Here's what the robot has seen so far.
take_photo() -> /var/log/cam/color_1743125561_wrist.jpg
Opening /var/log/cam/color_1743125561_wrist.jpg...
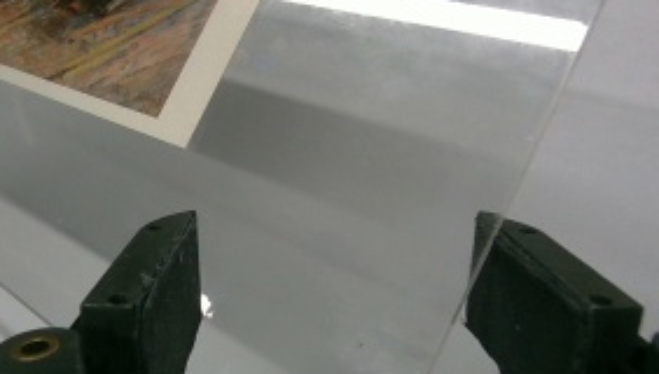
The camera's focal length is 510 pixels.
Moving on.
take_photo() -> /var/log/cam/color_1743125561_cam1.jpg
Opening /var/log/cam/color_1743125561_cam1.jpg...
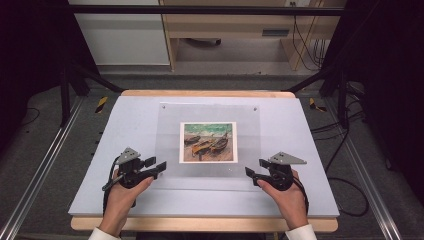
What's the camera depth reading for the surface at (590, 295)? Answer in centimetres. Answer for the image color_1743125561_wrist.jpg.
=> 7.5
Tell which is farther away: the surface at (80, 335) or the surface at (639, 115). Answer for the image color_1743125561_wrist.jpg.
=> surface at (639, 115)
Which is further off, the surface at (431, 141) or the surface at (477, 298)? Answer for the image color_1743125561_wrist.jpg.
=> surface at (431, 141)
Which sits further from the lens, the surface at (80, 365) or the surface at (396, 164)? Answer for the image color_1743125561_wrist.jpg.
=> surface at (396, 164)
